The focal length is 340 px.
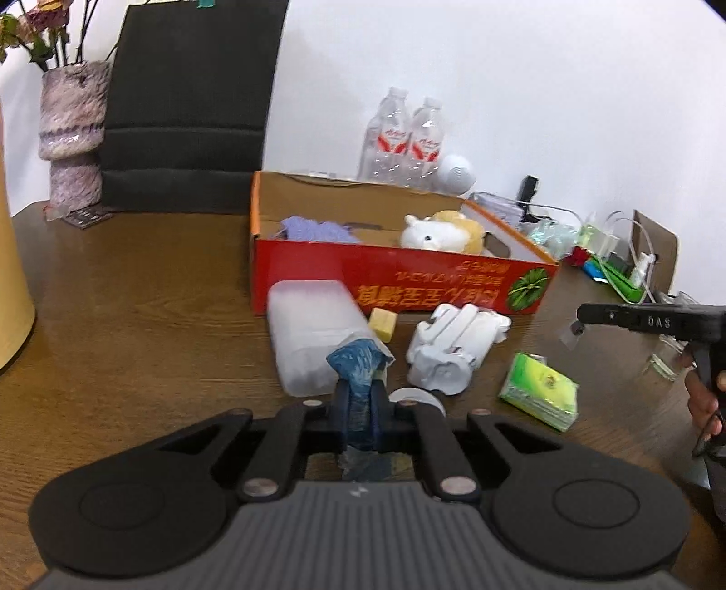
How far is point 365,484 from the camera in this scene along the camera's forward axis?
6.1 centimetres

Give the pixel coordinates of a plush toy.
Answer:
[443,234]

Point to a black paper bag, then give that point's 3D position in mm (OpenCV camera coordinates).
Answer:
(191, 105), at (-230, -270, 358)

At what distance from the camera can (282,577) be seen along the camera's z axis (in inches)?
1.44

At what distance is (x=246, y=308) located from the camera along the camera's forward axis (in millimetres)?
280

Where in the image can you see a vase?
(73,136)

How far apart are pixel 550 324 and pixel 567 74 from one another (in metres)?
0.63

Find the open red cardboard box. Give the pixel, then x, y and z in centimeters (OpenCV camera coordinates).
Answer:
(399, 282), at (3.3, -2.0, 29.1)

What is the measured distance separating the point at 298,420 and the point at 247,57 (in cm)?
45.6

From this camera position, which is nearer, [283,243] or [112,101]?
[283,243]

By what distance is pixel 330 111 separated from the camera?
0.52 m

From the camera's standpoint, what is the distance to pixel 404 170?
562mm

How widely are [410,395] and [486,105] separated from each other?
0.62 metres

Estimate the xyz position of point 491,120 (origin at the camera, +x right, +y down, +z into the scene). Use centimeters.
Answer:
(26.6, -37.9, 58.8)

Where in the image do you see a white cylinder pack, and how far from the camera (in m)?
[454, 354], 0.235 m

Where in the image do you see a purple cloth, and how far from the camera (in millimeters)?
(316, 229), 412 millimeters

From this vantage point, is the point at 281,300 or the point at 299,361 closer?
the point at 299,361

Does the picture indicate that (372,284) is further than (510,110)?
No

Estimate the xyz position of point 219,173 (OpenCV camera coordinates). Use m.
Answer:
(-0.198, -0.184, 0.420)

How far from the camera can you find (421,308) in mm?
320

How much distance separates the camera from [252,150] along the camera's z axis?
0.41m

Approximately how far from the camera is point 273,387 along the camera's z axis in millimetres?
216

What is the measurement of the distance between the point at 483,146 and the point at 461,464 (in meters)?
0.70
